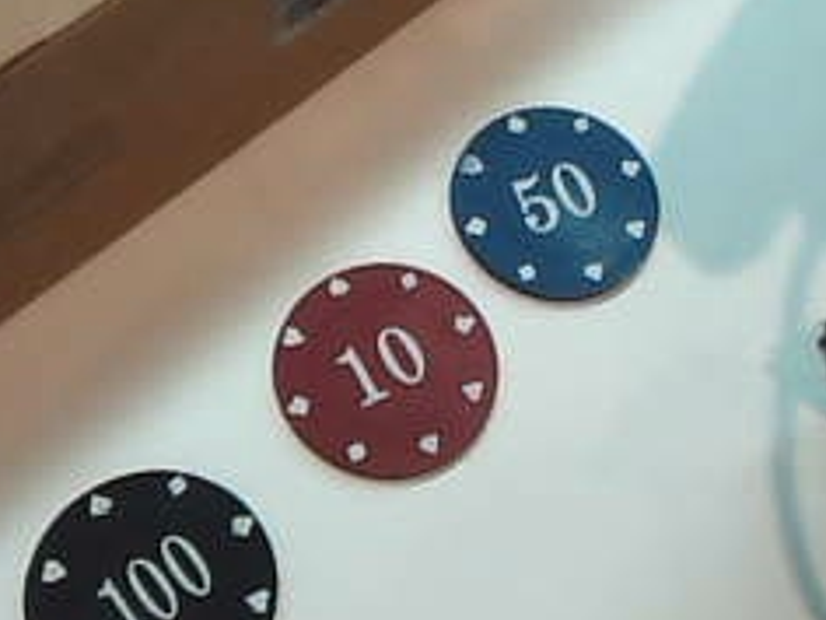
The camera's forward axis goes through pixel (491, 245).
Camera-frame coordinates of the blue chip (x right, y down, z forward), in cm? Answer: [1.1, -0.9, 28.8]
